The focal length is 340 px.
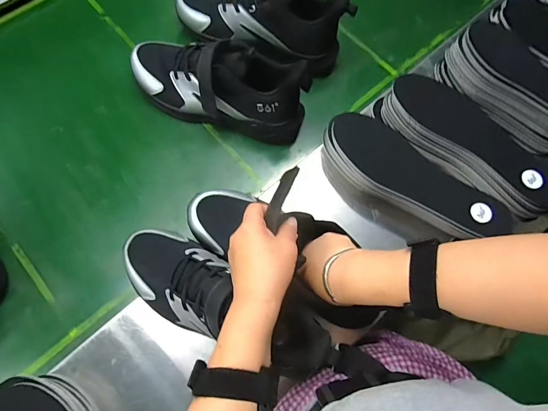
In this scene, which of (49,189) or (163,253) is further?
(49,189)

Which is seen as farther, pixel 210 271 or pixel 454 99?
pixel 454 99

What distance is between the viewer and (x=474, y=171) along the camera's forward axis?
0.50m

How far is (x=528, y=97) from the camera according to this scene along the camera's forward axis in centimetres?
49.4

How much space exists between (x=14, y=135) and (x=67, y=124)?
0.08 metres

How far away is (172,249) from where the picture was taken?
0.39 metres

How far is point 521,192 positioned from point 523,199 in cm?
1.1

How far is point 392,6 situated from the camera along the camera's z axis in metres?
0.69

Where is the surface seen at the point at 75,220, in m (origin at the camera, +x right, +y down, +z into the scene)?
(-0.301, 0.023, 0.491)

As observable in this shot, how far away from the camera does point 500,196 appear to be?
1.602 feet

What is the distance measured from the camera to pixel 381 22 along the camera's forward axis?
2.145 ft

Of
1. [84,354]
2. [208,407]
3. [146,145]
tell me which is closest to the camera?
[208,407]

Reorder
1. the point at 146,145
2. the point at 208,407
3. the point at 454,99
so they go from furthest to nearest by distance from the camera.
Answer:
the point at 146,145 > the point at 454,99 > the point at 208,407

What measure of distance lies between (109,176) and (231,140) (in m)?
0.20

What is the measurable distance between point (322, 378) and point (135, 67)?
0.52 m

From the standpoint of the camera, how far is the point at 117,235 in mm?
487

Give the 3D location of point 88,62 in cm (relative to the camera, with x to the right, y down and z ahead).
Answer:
(-32.3, -24.9, 57.7)

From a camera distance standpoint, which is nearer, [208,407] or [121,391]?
[208,407]

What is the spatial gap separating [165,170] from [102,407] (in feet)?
1.09

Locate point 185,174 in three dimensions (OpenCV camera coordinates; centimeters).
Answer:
(-14.3, -5.0, 53.3)

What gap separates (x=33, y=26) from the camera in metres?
0.59

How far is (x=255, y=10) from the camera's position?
52.8cm

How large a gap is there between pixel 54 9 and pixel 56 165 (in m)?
0.31
